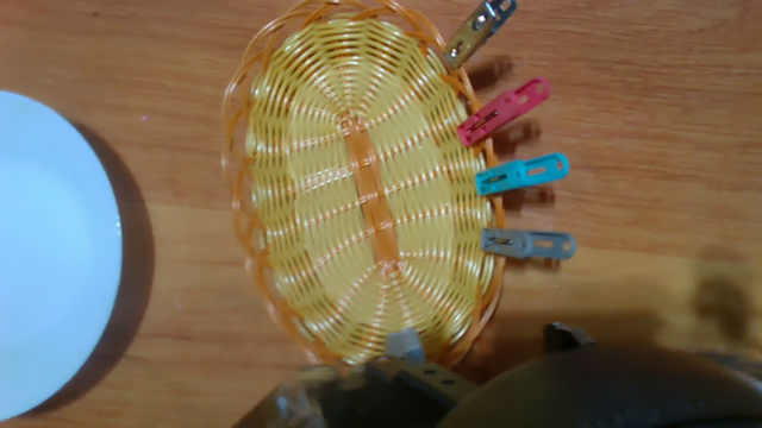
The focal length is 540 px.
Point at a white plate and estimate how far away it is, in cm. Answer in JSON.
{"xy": [60, 212], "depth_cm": 35.4}
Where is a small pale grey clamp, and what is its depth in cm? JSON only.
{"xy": [512, 243], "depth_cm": 25.2}
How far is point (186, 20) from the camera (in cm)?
35.4
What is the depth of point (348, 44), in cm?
31.8
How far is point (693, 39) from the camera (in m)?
0.315
